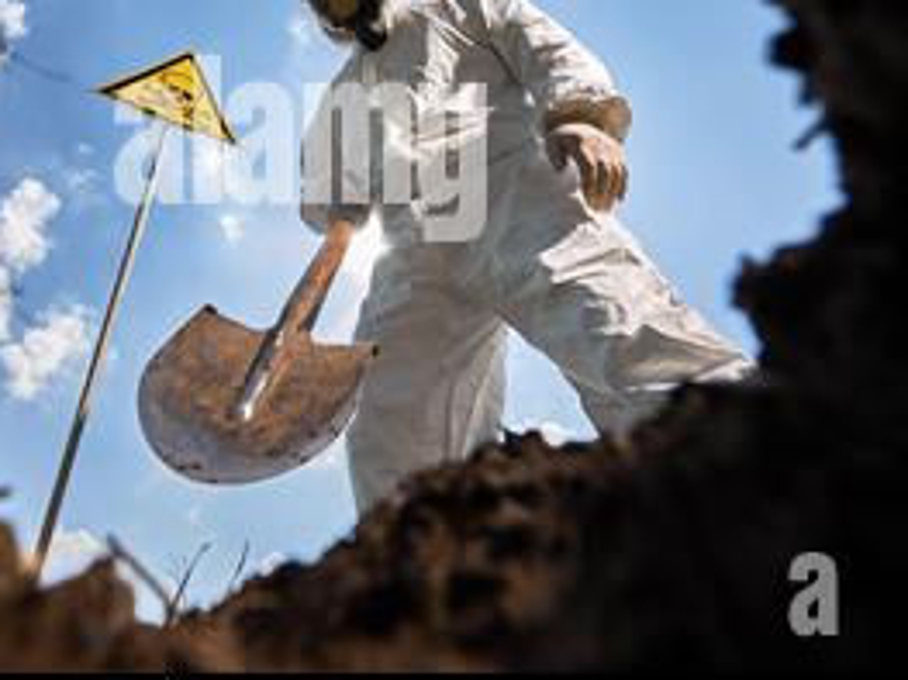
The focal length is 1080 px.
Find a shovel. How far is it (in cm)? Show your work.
Location: (253, 384)
Edge pixels: (163, 460), (353, 229)
Apparent size = sqrt((353 - 163)^2 + (460 - 229)^2) = 299 px
Real size ≈ 46.9 cm
Distance = focal length * real size / apparent size = 1080 * 46.9 / 299 = 169.4 cm
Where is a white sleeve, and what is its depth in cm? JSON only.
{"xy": [543, 56], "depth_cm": 196.8}
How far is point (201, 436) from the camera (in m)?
1.643
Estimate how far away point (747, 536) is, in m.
0.746
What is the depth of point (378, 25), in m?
2.213
